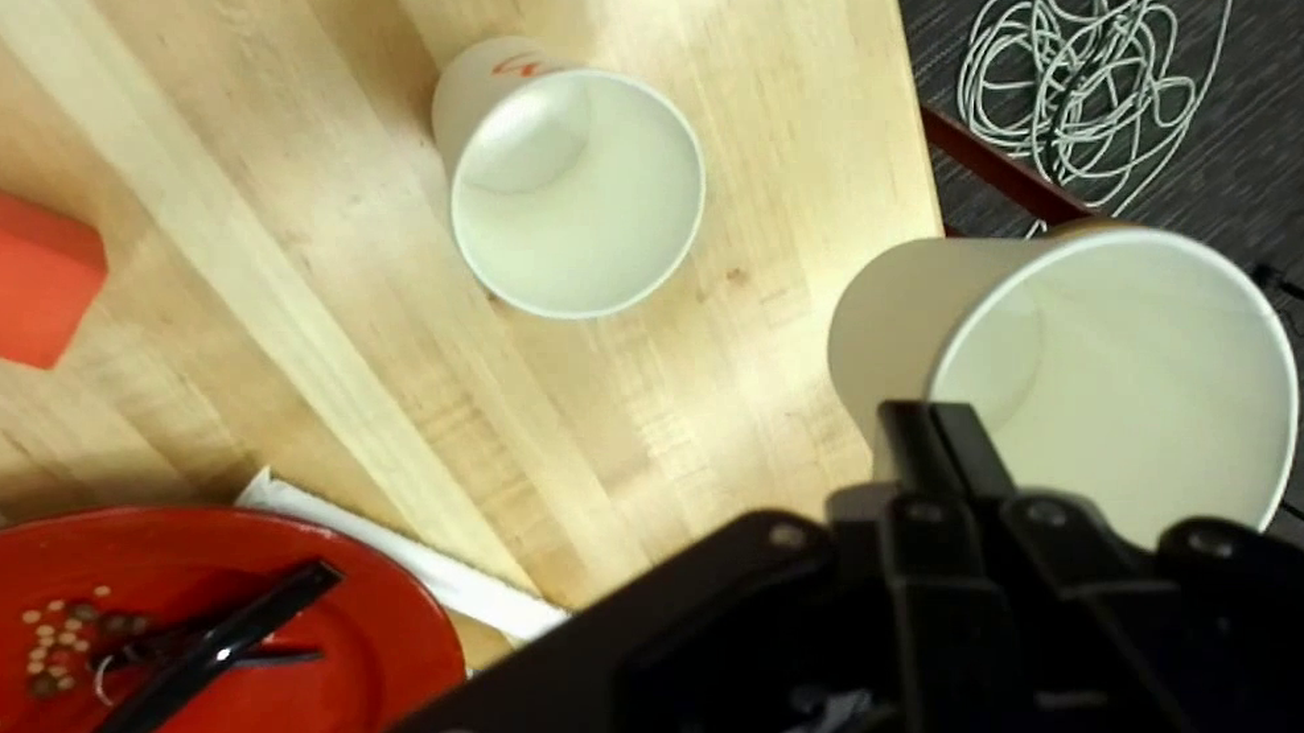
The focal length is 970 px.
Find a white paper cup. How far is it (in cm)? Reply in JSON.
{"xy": [1077, 350], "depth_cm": 24.1}
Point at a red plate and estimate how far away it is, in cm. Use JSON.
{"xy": [361, 667], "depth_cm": 44.4}
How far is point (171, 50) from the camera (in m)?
0.299
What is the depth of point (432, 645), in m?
0.434
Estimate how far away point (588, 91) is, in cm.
35.2
